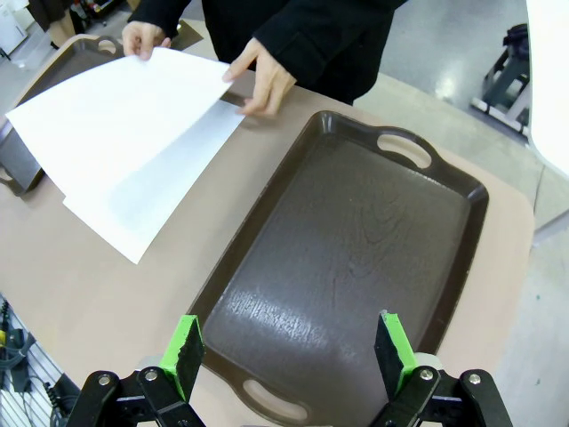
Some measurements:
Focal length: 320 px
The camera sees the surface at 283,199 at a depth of 0.439 m.
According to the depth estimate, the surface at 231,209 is 0.444 m from the camera.
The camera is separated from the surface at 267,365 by 0.365 m.
